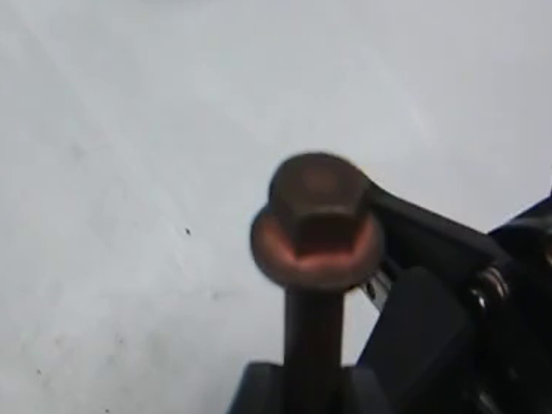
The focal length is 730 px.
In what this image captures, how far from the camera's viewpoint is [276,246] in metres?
0.095

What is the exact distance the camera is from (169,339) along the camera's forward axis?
0.408 meters

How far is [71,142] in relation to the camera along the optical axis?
1.464ft

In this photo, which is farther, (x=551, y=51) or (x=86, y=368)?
(x=551, y=51)

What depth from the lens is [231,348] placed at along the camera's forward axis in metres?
0.427

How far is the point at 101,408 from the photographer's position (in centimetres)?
36.8

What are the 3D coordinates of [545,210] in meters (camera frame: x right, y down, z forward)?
(0.071, 0.001, 0.190)

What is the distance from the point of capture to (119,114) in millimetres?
478

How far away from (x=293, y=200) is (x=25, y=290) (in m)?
0.319

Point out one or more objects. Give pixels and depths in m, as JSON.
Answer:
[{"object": "copper-coloured bolt", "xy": [317, 229], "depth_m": 0.093}]

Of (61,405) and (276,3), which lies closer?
(61,405)

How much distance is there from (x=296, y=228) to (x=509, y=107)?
534mm

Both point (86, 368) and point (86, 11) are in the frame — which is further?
point (86, 11)

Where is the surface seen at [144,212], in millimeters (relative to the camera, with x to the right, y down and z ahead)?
(-80, 3, 446)

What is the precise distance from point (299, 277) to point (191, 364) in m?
0.327

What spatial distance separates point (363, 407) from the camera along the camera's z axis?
10.2 centimetres

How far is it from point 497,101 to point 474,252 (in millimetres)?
435

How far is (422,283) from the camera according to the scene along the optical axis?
7.04 inches
